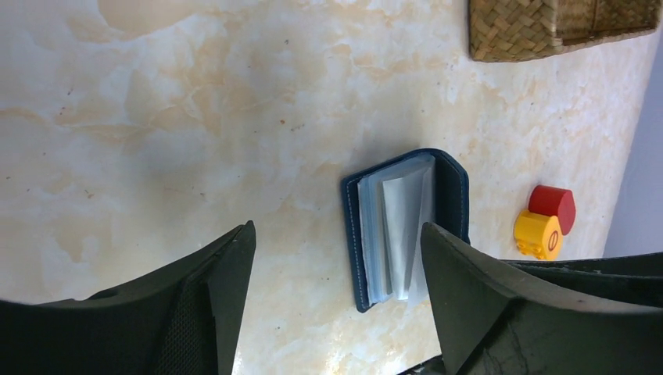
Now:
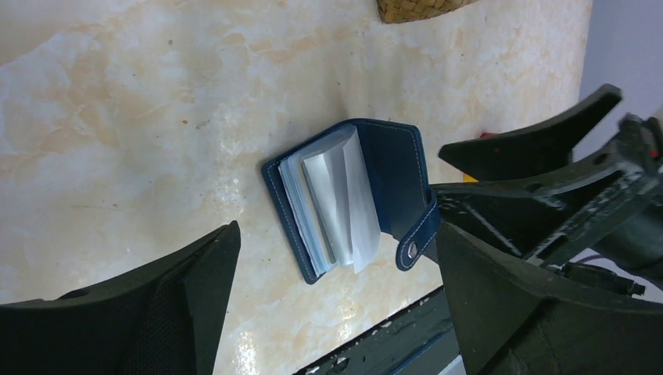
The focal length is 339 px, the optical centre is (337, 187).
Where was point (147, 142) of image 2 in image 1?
[245, 135]
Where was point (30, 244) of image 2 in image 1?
[119, 219]
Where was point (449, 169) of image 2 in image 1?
[504, 216]
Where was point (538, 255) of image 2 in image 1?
moved
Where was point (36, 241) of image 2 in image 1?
[124, 217]
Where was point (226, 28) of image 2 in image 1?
[337, 38]
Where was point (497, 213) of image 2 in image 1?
moved
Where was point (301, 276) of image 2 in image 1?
[353, 302]
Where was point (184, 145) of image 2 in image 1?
[277, 145]
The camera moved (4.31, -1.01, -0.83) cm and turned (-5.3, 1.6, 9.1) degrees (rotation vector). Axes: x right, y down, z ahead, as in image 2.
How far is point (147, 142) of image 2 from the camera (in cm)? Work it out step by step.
In image 1: (245, 135)
Lens distortion: small
With the camera's turn undone = (245, 135) rotated by (5.3, -1.6, -9.1) degrees = (223, 118)
Shift in x = 223 - 147 = 76 px
Pixels from centre = 223 - 337 = -114 px
Depth = (focal length × move right - pixels from centre × move ahead) / shift = (339 × 4.31 - (-114) × (-0.83)) / 76 = (1461.09 - 94.62) / 76 = 1366.47 / 76 = 18.0 cm
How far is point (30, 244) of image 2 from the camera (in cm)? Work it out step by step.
In image 1: (119, 219)
Lens distortion: small
With the camera's turn undone = (119, 219) rotated by (5.3, -1.6, -9.1) degrees = (113, 223)
Shift in x = 113 - 30 = 83 px
Pixels from centre = 113 - 337 = -224 px
Depth = (focal length × move right - pixels from centre × move ahead) / shift = (339 × 4.31 - (-224) × (-0.83)) / 83 = (1461.09 - 185.92) / 83 = 1275.17 / 83 = 15.4 cm
